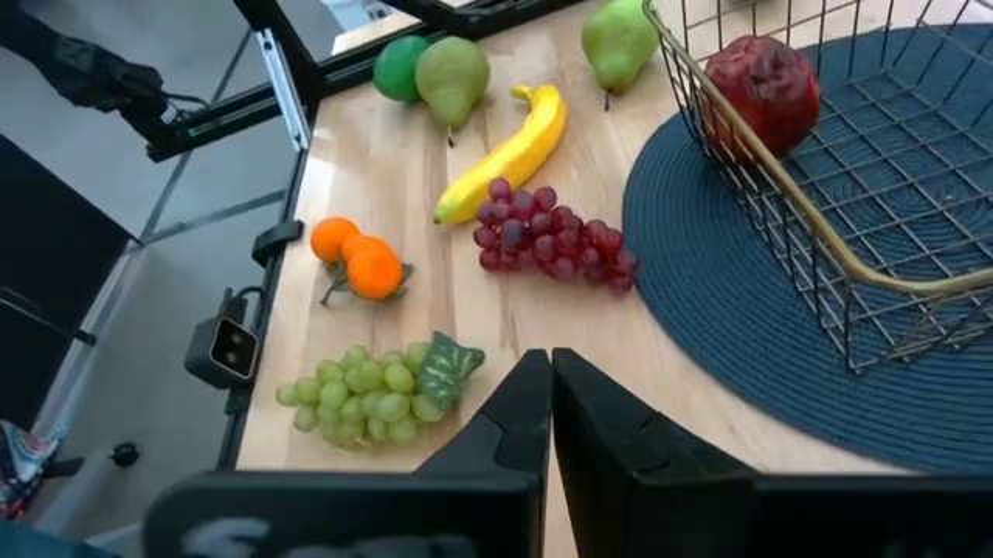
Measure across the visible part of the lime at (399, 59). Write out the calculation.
True span ≈ 7.0 cm
Endpoints: (394, 100), (403, 37)
Span in the image = √((403 − 394)² + (100 − 37)²) = 64 px
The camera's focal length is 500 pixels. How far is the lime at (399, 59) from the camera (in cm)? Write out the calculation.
Depth = focal length × true span ÷ span in the image = 500 × 7.0 ÷ 64 = 54.7 cm
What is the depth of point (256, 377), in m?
0.427
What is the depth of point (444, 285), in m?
0.420
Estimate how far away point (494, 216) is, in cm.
38.3
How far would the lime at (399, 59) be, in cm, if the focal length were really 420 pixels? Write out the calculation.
Depth = focal length × true span ÷ span in the image = 420 × 7.0 ÷ 64 = 45.9 cm
